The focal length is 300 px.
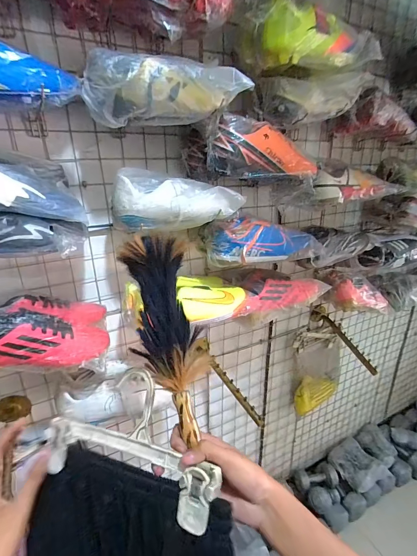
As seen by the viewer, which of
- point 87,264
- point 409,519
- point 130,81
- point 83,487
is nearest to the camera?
point 83,487

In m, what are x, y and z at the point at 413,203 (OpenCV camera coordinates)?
(0.634, -0.230, 0.916)

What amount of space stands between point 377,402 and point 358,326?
61.2 cm

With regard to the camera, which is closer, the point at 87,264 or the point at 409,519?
the point at 87,264

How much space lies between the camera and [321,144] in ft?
2.882

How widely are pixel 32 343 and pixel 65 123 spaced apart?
1.389ft

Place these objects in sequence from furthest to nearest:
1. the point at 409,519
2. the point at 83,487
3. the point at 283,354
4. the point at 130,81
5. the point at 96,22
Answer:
the point at 409,519 > the point at 283,354 > the point at 96,22 > the point at 130,81 > the point at 83,487

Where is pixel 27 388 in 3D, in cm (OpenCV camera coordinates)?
(-43.7, 26.6, 71.4)

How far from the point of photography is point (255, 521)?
12.66 inches

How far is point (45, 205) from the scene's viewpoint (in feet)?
1.528

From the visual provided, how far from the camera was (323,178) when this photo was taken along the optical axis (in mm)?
706

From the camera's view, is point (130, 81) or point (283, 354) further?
point (283, 354)

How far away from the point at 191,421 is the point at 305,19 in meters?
0.697

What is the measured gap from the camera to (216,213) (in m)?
0.597

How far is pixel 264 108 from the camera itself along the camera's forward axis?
632 millimetres

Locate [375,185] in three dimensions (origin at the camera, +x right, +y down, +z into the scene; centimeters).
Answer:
(42.0, -23.3, 74.3)

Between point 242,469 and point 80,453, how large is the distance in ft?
0.700

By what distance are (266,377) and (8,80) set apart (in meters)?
1.081

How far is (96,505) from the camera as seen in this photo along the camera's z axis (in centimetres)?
36.8

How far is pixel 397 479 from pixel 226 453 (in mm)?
1671

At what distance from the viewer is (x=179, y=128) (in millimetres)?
666

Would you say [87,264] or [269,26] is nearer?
[269,26]

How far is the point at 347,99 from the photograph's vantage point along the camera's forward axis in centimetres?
65.8
